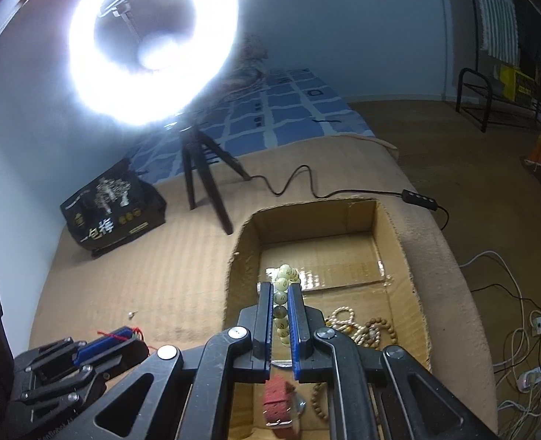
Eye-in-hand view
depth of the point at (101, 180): 34.6 cm
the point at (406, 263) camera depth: 18.5 cm
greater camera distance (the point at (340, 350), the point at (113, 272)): The point at (113, 272)
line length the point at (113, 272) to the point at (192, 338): 25.5 cm
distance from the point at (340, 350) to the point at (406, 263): 15.8 cm
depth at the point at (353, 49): 114.1 cm
